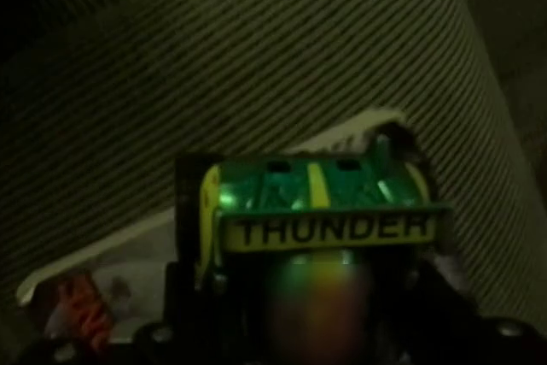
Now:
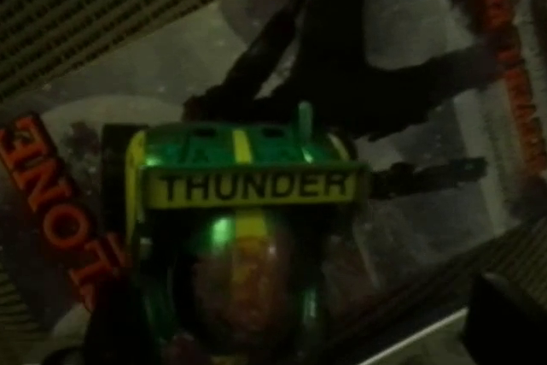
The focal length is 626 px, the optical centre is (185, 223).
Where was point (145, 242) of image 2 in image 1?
moved
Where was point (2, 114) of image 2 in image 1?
[66, 273]
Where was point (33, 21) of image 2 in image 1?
[89, 199]
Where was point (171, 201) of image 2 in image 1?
moved
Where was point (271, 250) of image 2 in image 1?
moved
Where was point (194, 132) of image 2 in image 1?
moved
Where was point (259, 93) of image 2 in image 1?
hidden
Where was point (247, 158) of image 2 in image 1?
moved
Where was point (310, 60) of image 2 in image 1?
hidden
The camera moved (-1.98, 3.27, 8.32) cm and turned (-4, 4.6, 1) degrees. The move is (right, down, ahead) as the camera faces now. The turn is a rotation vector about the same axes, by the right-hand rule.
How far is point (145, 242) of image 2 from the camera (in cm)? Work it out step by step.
Same point in image 1: it moved, so can't triangulate
Depth ≈ 15.1 cm
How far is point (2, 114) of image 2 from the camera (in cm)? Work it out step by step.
Same point in image 1: (66, 273)
Lens distortion: small
With the camera's turn undone = (66, 273) rotated by (4, -4.6, -1) degrees = (14, 232)
Disparity in y = 232 - 114 = 118 px
Pixels from centre = 232 - 223 = 9 px
Depth = (focal length × move down - pixels from centre × move ahead) / disparity = (626 × 3.27 - 9 × 8.32) / 118 = (2047.02 - 74.88) / 118 = 1972.14 / 118 = 16.7 cm
